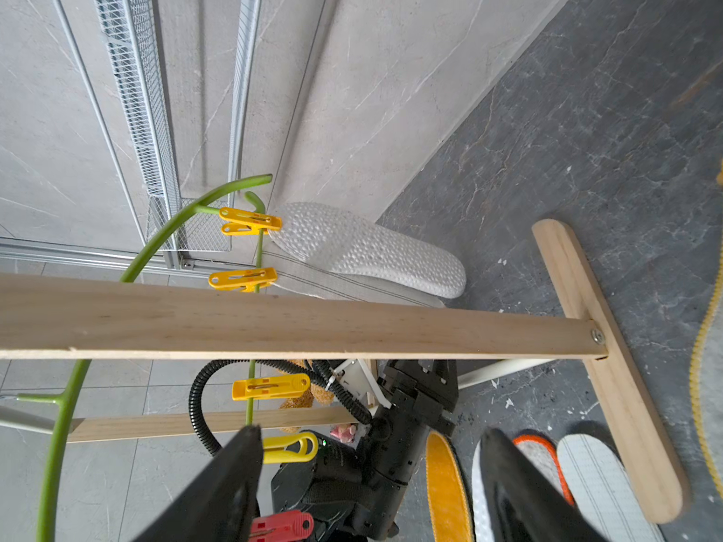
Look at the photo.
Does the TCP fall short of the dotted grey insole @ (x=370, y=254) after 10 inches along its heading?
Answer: nope
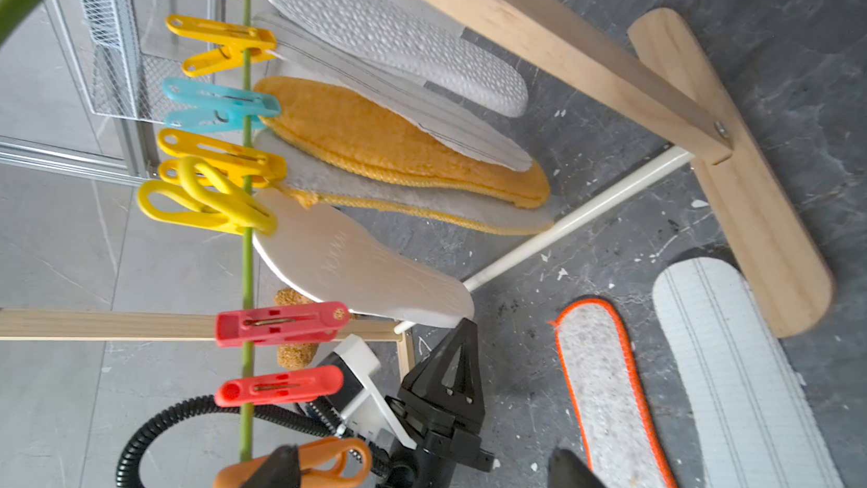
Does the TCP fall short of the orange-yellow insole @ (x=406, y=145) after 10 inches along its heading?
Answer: nope
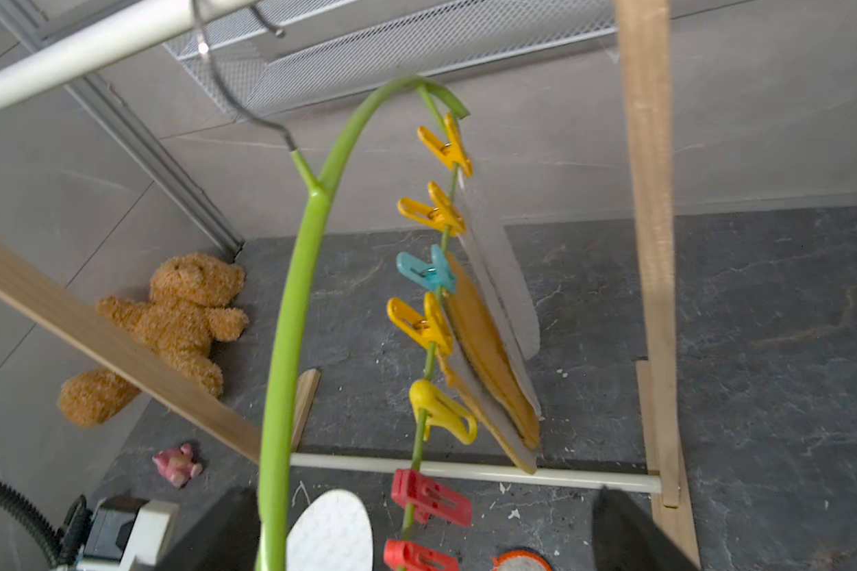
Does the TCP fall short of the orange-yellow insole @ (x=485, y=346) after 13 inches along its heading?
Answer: nope
